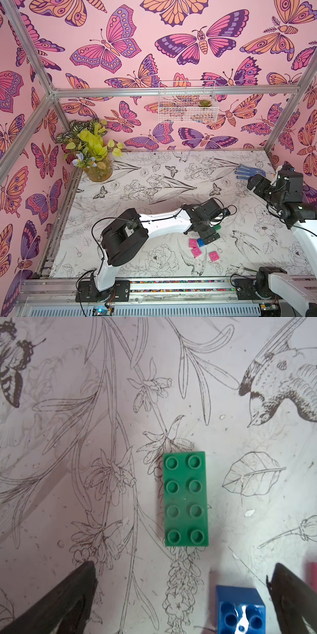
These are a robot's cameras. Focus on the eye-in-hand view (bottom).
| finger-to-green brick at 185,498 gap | 1.8 inches |
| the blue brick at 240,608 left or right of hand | right |
